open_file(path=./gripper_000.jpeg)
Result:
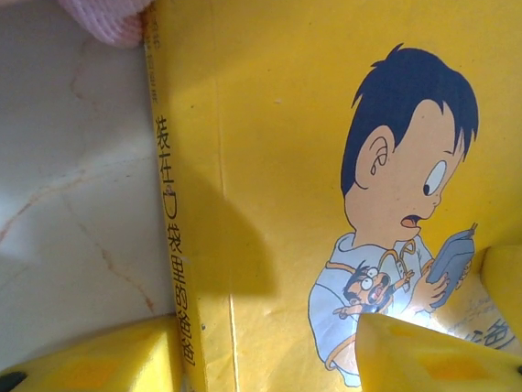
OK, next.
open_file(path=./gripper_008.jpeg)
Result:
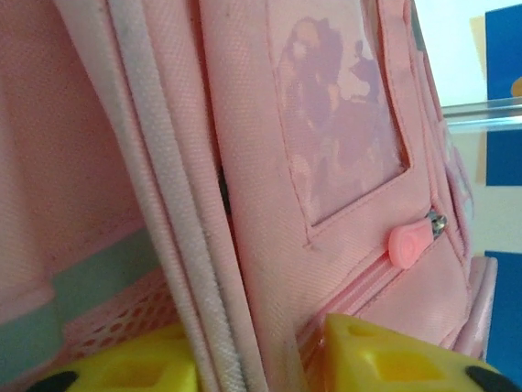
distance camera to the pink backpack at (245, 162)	73 mm.
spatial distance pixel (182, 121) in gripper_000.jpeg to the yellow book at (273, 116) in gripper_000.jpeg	20 mm.
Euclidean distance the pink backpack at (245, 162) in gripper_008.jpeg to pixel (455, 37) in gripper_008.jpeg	484 mm.
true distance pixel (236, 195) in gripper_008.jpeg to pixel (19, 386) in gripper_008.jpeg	53 mm.
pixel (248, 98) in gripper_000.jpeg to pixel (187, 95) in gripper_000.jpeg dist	12 mm.
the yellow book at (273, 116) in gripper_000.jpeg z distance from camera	77 mm.
